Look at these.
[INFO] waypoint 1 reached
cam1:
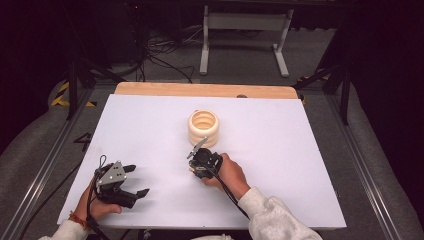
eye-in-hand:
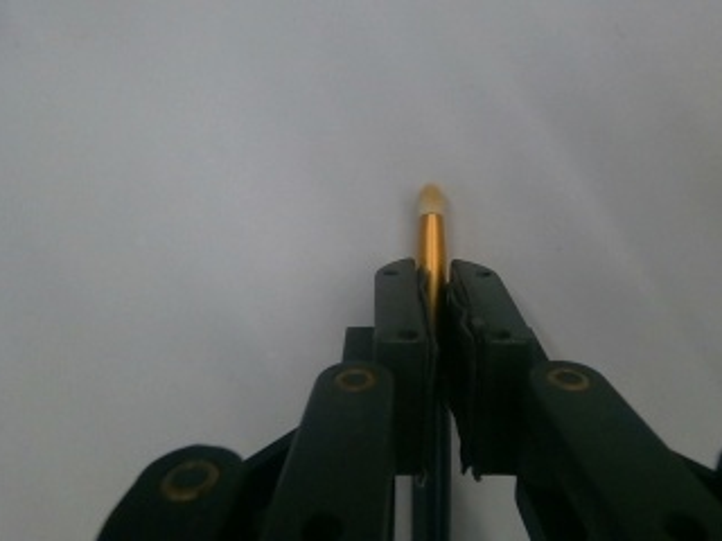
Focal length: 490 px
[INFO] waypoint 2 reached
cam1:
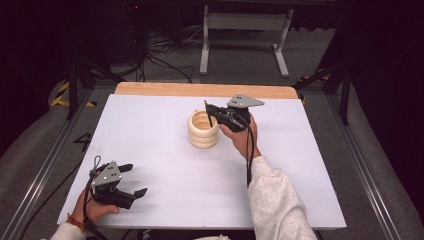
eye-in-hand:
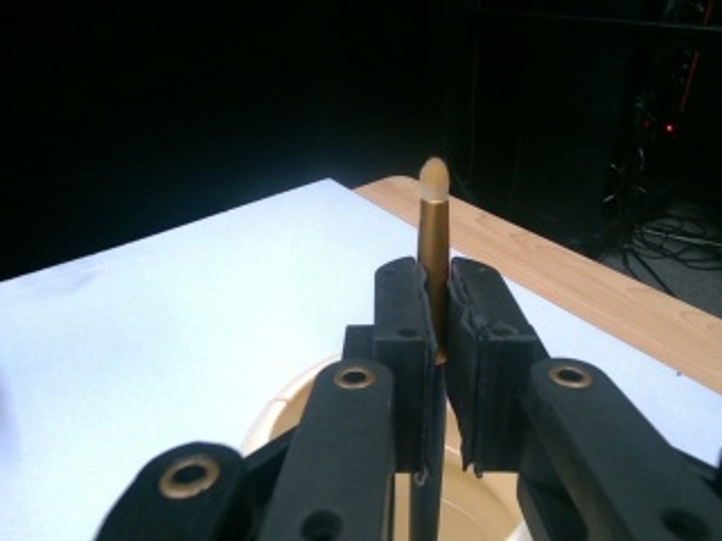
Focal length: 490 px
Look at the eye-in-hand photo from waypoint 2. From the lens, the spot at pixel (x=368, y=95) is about 45.9 in away.
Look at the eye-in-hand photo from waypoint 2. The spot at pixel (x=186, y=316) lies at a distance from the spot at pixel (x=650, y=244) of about 69.7 in.
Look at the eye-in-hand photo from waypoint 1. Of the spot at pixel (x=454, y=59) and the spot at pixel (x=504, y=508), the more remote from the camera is the spot at pixel (x=454, y=59).
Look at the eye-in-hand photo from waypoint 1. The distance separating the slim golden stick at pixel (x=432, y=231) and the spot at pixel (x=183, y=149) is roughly 2.5 in.
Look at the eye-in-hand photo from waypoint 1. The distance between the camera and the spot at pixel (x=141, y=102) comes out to 4.9 in.
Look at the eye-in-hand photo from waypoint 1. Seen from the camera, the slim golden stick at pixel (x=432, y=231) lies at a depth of 4.4 in.
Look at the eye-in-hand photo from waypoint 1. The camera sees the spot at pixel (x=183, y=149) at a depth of 4.8 in.
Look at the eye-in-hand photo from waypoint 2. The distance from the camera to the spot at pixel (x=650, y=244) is 66.6 in.
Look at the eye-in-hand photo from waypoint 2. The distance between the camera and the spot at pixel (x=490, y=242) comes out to 18.2 in.
